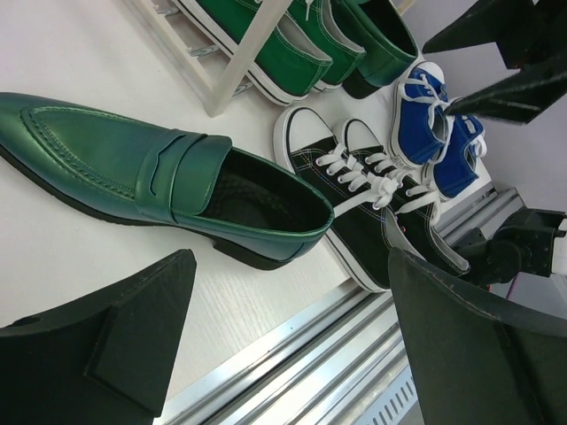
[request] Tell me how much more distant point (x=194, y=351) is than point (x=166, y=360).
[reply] Around 19.7 cm deeper.
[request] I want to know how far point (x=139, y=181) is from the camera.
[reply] Roughly 27.0 cm.
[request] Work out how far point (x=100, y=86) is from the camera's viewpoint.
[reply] Approximately 34.7 cm.
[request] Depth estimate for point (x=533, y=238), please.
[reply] Close to 41.0 cm.
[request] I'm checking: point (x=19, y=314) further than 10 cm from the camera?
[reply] Yes.
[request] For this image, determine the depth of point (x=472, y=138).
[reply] It's 54.8 cm away.
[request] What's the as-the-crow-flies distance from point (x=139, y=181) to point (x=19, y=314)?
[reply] About 13.5 cm apart.
